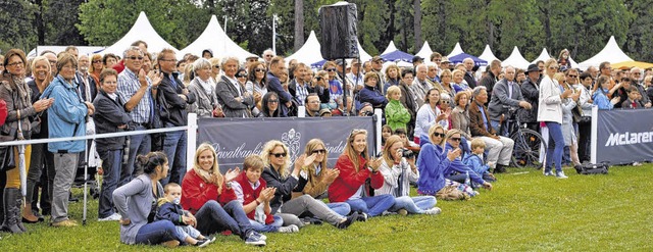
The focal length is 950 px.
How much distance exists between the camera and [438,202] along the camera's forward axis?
12.9 m

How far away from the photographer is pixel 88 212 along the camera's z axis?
38.1 ft

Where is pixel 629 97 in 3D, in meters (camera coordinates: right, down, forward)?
(5.99, -0.57, 18.81)

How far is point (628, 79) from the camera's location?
1905 cm

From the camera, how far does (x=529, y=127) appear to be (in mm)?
18016

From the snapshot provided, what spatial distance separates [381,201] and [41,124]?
4105mm

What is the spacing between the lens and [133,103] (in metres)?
11.1

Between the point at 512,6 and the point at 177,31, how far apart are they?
68.9 ft

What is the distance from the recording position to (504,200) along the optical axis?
1310 centimetres

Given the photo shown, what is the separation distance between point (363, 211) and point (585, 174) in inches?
253

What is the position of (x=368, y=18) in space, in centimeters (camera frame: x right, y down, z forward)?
(269, -680, 6028)

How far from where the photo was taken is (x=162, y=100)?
11656 mm

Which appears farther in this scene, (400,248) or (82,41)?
(82,41)

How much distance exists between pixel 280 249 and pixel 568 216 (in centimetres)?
400

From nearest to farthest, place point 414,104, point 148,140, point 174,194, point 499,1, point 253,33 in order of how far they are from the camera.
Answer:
1. point 174,194
2. point 148,140
3. point 414,104
4. point 499,1
5. point 253,33

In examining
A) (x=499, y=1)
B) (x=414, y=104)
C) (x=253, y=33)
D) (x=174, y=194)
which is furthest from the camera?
(x=253, y=33)

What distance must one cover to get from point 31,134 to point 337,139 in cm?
432

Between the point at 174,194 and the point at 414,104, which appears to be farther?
the point at 414,104

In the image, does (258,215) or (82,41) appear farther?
(82,41)

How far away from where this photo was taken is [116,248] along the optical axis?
359 inches

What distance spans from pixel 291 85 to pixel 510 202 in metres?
4.03

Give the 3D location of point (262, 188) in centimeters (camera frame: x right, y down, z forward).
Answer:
(-69, 67, 1030)

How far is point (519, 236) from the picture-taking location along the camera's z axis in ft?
32.6
